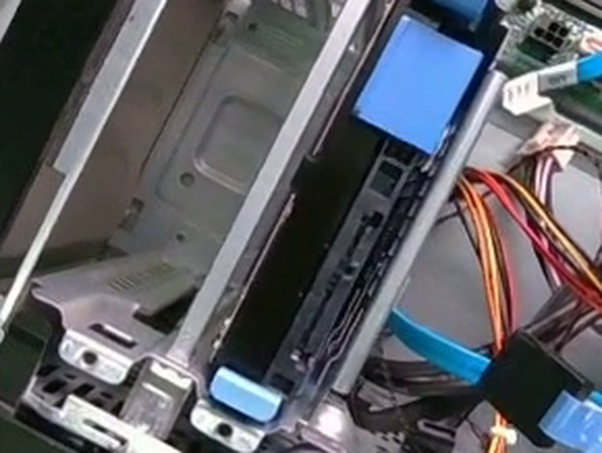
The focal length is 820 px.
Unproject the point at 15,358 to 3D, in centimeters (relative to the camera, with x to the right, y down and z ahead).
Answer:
(-6.4, 3.0, 18.6)

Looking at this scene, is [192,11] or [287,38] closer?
[192,11]

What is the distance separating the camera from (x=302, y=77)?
0.344 meters

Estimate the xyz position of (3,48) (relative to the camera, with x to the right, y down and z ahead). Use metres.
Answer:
(-0.065, -0.039, 0.179)

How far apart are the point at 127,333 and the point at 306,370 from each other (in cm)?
5.1

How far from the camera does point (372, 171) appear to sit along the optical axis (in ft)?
0.639

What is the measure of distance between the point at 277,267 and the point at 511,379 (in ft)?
0.233

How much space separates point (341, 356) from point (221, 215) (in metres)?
0.157

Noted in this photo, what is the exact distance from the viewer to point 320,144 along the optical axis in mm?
196

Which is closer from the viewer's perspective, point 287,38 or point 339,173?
point 339,173

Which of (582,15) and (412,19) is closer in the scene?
(412,19)

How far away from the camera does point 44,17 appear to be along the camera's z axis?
0.178 meters

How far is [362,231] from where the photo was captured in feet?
0.645

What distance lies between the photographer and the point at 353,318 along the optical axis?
7.92 inches

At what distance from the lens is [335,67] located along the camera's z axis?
19.5cm

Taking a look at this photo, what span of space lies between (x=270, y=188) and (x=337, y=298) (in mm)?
31

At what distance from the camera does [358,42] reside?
198 mm

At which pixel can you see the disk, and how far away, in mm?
(337,233), 196 mm
